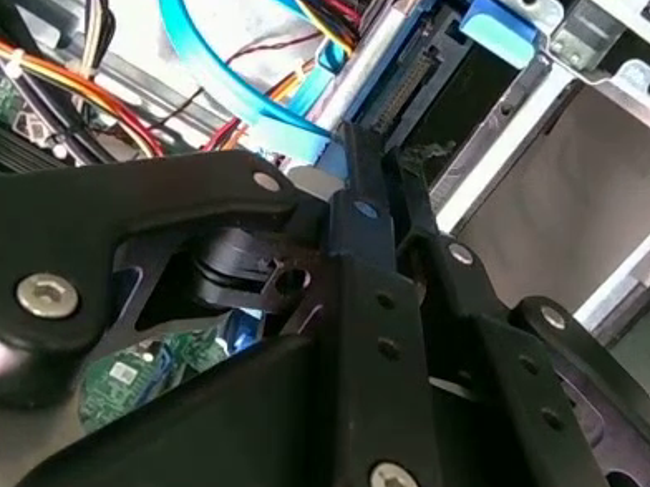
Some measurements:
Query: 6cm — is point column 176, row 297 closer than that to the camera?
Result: nope
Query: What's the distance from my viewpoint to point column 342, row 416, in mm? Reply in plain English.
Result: Point column 342, row 416 sits 70mm from the camera.
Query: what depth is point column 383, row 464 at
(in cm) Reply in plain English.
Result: In this image, the depth of point column 383, row 464 is roughly 6.6cm.
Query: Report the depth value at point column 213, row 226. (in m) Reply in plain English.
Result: Point column 213, row 226 is at a depth of 0.102m.
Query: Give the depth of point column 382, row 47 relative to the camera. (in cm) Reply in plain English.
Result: The depth of point column 382, row 47 is 15.7cm.
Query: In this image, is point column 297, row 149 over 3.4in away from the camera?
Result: yep
